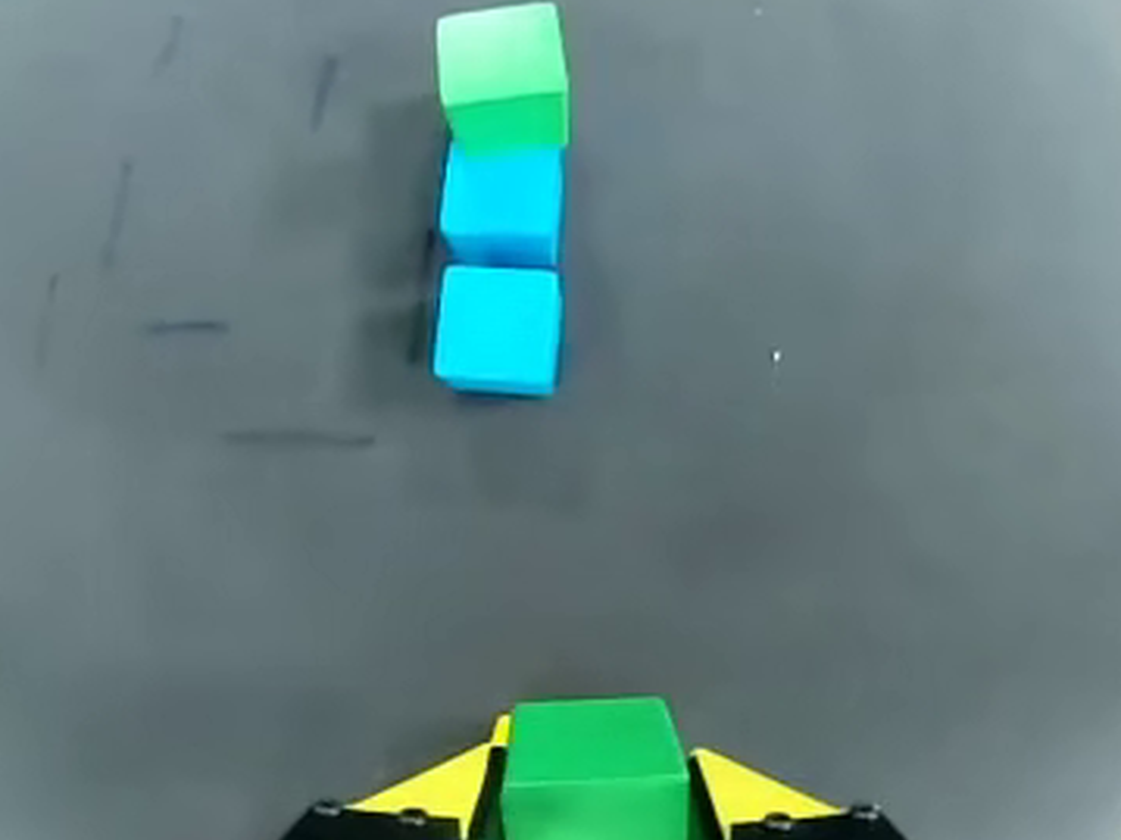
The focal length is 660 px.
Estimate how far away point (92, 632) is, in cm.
19.2
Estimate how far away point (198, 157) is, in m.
0.184
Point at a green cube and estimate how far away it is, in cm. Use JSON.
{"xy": [597, 775], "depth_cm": 9.8}
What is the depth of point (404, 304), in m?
0.190
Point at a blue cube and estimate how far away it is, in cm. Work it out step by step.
Position in the image: (498, 313)
Opposite edges: (439, 327), (561, 334)
Size in the image = √((561 - 439)² + (334 - 327)²) = 122 px
Physical size ≈ 3.1 cm
Depth = focal length · physical size / size in the image = 660 · 3.1 / 122 = 16.8 cm
